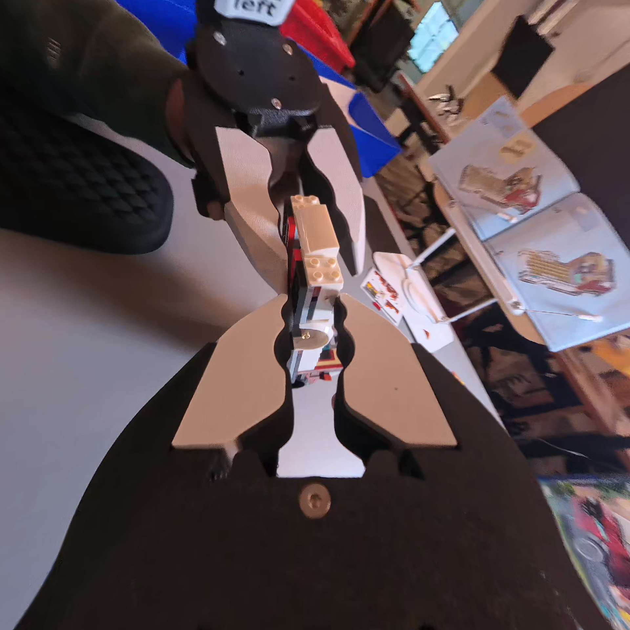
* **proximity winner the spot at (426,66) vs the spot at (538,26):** the spot at (538,26)
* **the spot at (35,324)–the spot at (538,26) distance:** 6.01 meters
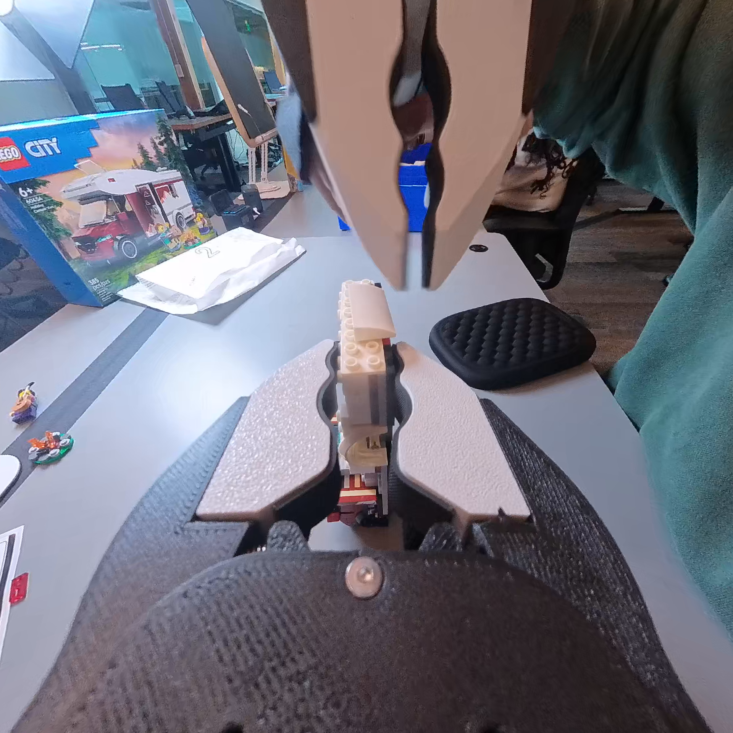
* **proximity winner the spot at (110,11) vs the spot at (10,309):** the spot at (10,309)
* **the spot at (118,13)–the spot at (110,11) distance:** 0.08 meters
